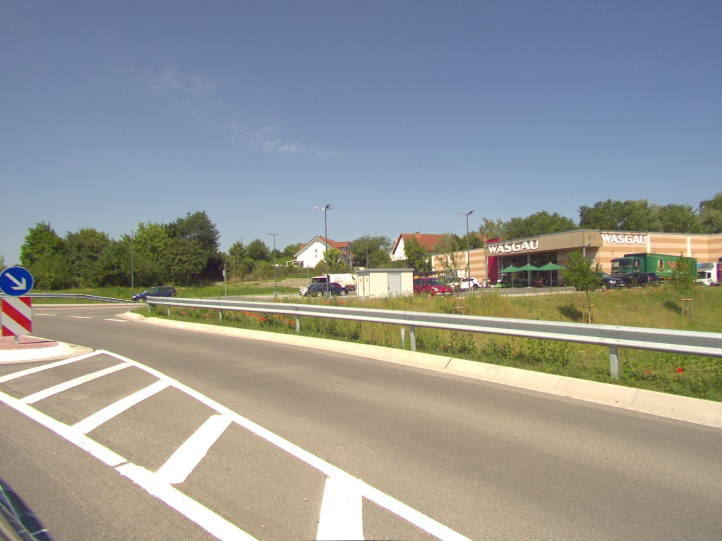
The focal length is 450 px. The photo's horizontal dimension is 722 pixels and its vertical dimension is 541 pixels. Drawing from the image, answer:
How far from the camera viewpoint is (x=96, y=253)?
7740 centimetres

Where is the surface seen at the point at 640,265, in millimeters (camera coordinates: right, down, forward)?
(28043, -498, 45306)

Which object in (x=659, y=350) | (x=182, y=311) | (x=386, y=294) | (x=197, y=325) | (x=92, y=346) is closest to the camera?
(x=659, y=350)

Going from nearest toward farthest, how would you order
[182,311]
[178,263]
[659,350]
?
[659,350] < [182,311] < [178,263]

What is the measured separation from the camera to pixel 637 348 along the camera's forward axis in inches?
251

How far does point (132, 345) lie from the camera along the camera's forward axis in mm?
10574

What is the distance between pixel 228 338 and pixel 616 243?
55.1 m

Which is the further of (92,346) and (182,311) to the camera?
(182,311)

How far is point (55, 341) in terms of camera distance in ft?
36.6

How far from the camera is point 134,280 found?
233ft

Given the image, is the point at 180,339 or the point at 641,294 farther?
the point at 641,294

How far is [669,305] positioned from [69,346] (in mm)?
38606

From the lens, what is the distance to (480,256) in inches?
3025

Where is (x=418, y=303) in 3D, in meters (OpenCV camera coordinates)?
(3.60, 1.97, 28.08)

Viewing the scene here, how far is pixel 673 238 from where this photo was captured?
59180 millimetres

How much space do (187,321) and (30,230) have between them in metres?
77.0

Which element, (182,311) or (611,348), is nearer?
(611,348)

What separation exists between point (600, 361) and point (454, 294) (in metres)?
9.54

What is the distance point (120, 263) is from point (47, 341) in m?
64.5

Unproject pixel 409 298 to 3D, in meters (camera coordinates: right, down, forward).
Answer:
(3.01, 1.68, 27.64)

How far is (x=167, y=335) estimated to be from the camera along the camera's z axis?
12.8m

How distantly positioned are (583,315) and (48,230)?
82974mm

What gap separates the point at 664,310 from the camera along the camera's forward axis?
110 feet
